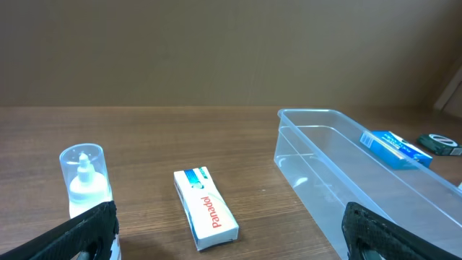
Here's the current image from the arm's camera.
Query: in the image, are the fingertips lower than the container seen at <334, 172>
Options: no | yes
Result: yes
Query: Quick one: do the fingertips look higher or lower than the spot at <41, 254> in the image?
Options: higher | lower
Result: higher
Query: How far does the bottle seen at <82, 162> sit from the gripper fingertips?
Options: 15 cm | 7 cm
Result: 15 cm
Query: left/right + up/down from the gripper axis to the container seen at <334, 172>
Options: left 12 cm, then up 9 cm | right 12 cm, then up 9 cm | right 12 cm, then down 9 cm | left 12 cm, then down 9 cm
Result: right 12 cm, then down 9 cm
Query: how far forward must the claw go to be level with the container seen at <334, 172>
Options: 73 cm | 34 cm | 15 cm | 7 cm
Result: 15 cm
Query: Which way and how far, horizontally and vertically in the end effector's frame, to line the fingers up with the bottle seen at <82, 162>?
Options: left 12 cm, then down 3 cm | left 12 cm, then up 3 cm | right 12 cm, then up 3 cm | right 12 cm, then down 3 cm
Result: left 12 cm, then down 3 cm
